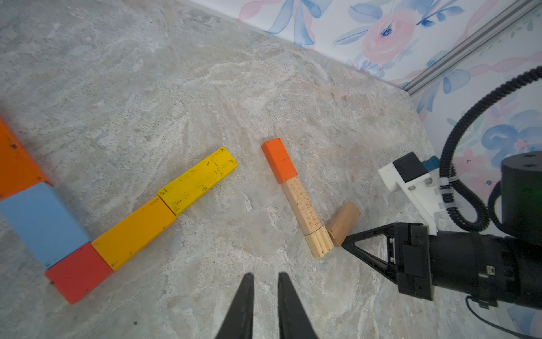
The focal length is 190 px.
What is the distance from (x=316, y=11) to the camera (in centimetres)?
40.1

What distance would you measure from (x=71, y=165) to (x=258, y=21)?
1.311 ft

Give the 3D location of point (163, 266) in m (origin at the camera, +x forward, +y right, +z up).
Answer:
(0.183, -0.100, -0.085)

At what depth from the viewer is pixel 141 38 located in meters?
0.258

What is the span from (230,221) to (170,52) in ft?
0.786

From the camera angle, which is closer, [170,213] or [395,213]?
[170,213]

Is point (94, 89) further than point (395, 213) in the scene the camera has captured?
No

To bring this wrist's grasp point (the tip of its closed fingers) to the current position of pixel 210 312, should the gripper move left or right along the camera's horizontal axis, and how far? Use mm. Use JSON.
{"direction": "left", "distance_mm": 56}

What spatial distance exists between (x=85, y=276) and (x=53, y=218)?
0.051m

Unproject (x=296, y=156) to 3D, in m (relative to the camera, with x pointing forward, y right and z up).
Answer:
(0.309, 0.048, 0.024)

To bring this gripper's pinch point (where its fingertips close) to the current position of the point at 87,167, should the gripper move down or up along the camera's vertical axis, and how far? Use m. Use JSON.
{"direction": "up", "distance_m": 0.054}

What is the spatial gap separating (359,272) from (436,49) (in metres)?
0.624

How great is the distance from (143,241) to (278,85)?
30.2 cm

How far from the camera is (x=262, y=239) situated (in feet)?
0.772

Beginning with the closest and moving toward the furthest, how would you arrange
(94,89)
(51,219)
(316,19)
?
(51,219), (94,89), (316,19)

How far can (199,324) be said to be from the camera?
7.10 inches

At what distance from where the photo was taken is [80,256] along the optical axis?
15.0cm

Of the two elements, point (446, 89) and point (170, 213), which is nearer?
point (170, 213)

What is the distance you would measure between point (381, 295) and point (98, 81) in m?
0.460

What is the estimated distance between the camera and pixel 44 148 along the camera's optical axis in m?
0.175

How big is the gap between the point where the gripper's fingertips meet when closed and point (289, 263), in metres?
0.159

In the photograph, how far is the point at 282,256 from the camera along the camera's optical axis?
9.45 inches

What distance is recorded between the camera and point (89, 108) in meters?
0.202

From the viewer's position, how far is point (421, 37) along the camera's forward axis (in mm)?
494

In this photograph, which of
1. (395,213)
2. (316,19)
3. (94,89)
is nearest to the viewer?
(94,89)

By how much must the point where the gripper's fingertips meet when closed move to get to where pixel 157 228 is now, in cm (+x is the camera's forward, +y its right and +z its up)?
(8.4, -10.4, 0.0)

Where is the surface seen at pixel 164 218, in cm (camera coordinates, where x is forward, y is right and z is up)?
(18.5, -9.9, -4.2)
